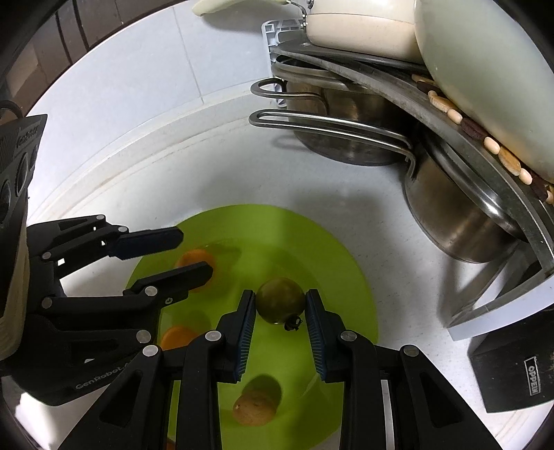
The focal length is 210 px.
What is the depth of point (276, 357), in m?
0.139
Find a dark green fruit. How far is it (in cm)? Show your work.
Position in the image: (280, 299)
Edge pixels: (271, 324), (290, 279)
Apparent span = √((290 − 271)² + (324 − 279)²) = 49 px
Physical span ≈ 2.8 cm
Depth = focal length × physical span ÷ apparent span = 210 × 2.8 ÷ 49 = 12.0 cm
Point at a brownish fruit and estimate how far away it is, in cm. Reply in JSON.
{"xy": [255, 408], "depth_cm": 10.0}
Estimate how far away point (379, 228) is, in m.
0.191
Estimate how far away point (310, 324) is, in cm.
9.8
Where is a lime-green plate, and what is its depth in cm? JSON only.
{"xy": [332, 256], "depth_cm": 16.1}
